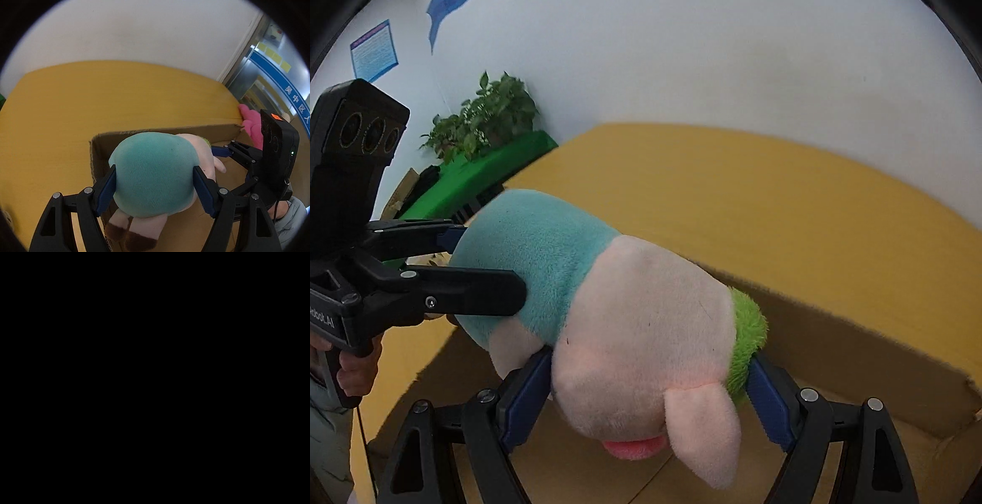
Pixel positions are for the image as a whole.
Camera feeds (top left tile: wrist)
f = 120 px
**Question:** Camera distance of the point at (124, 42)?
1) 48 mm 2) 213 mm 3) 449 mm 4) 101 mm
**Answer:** 3)

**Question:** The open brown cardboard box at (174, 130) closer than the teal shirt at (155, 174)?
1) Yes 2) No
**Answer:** 2)

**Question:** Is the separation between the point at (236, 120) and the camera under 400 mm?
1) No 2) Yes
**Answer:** 1)

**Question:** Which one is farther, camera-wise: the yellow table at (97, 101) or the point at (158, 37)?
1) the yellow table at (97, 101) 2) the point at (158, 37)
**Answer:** 2)

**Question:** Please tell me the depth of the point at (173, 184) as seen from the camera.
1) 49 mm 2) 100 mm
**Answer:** 2)

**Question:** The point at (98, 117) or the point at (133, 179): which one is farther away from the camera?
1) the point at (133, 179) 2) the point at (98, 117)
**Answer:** 2)

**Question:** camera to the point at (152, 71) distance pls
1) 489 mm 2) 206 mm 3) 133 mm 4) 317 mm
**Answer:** 1)

